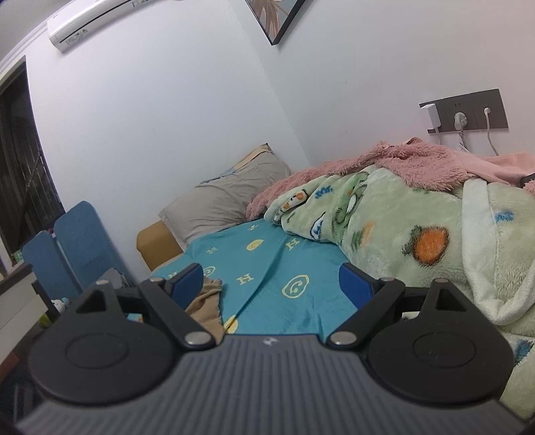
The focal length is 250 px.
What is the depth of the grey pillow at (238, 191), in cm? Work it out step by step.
Actual size ≈ 68.9 cm
Opposite edges: (172, 234), (284, 163)
Size in the image = √((284 - 172)² + (234 - 163)²) = 133 px
Depth = focal length × actual size / size in the image = 250 × 68.9 / 133 = 129.5 cm
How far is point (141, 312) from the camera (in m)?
0.080
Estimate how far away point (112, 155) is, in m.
1.219
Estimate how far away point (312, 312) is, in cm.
44.1
